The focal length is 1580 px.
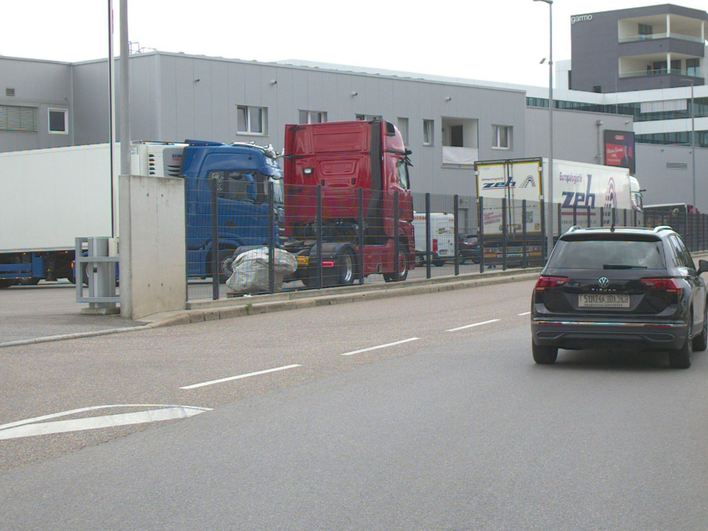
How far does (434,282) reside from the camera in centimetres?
3776

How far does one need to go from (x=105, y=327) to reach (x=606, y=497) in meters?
14.6

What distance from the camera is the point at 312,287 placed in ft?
118

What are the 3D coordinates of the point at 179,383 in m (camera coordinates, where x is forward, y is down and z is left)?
(15.73, 1.17, 1.74)

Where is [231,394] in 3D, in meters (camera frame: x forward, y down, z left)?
(14.91, 1.21, 1.16)

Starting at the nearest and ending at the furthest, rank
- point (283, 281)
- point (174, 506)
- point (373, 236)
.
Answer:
point (174, 506)
point (283, 281)
point (373, 236)

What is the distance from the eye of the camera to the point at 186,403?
14059mm

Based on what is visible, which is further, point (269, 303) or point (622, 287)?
point (269, 303)

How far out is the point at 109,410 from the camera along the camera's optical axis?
44.0ft

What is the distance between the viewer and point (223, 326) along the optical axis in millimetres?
23950

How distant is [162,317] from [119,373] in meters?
7.74

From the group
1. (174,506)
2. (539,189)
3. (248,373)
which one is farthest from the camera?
(539,189)

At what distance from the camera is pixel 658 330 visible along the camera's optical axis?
1700 cm

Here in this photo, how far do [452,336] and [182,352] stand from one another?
15.9 feet

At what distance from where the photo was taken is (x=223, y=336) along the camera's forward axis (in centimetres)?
2209

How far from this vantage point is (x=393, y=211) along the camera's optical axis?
37178 mm

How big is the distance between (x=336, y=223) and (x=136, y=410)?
1869 cm

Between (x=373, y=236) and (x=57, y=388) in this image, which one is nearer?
(x=57, y=388)

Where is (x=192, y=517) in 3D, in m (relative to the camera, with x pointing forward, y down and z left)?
(8.44, 1.34, 0.86)

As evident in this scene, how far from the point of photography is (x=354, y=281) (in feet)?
111

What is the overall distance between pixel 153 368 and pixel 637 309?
17.4 feet

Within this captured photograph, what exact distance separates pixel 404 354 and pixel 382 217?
17.8 metres

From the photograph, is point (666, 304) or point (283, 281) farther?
point (283, 281)
